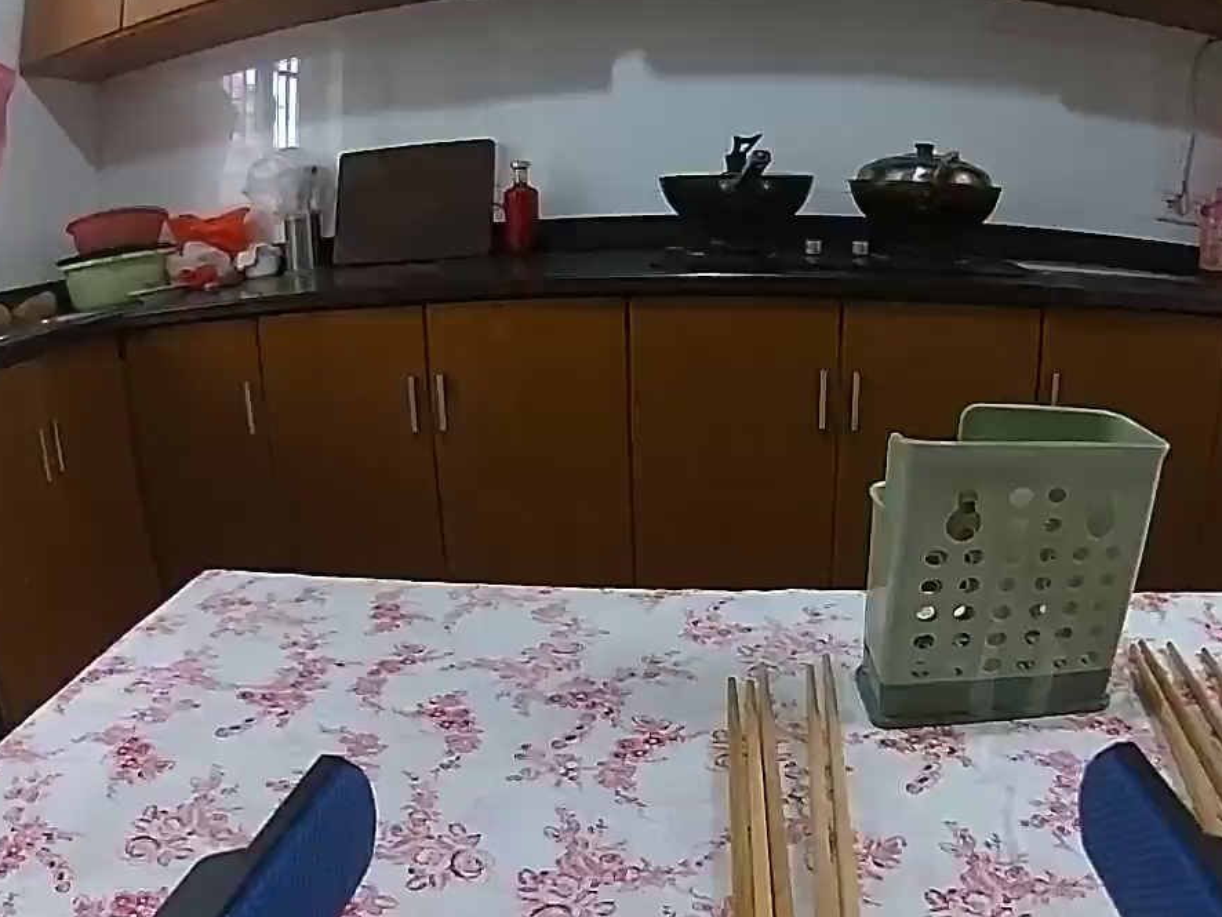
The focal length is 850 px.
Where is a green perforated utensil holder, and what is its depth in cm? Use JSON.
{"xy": [1013, 572], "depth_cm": 37.3}
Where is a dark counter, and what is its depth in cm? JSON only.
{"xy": [731, 268], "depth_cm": 152.7}
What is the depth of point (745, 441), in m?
1.55
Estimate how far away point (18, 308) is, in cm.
157.3
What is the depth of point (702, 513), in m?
1.60
